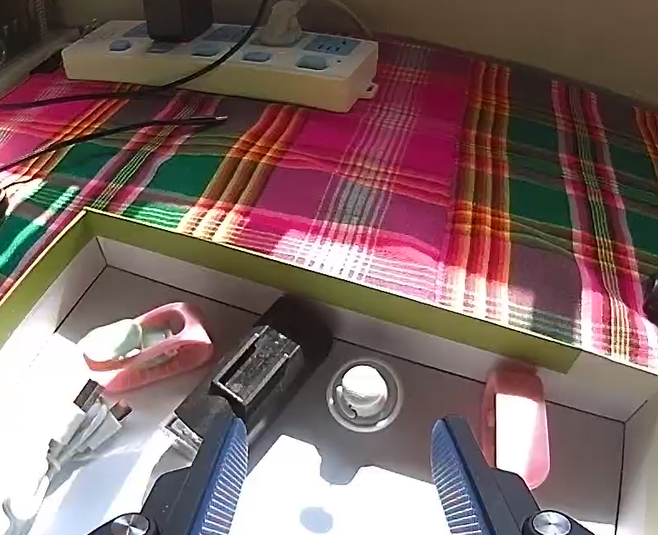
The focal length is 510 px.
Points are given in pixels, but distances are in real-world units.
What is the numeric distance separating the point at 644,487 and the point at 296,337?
134 millimetres

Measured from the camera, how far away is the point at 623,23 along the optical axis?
337 mm

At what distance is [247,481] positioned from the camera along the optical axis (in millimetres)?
160

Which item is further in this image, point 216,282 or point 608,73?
point 608,73

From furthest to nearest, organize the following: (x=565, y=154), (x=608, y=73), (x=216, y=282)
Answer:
1. (x=608, y=73)
2. (x=565, y=154)
3. (x=216, y=282)

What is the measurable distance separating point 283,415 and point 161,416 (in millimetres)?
46

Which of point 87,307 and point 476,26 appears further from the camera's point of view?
point 476,26

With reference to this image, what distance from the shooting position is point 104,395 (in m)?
0.178

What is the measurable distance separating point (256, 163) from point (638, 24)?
33.2 centimetres

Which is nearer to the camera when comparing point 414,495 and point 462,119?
point 414,495

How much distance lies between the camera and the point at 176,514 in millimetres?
80

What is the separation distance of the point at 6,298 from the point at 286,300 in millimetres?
109

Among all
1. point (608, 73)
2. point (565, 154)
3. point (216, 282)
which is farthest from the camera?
point (608, 73)

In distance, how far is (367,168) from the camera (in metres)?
0.283

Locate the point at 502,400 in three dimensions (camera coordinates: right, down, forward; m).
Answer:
(0.057, 0.043, 0.157)

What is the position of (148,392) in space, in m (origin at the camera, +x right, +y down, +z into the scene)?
(-0.068, 0.046, 0.182)

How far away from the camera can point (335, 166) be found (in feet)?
0.928

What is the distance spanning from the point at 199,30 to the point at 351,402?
0.325m

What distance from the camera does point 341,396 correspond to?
0.552 ft

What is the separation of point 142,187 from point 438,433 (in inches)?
8.59

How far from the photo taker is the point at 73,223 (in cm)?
19.4

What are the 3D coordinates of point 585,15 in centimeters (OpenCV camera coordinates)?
(20.9, -21.0, 34.6)

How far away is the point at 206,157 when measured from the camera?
0.284 metres
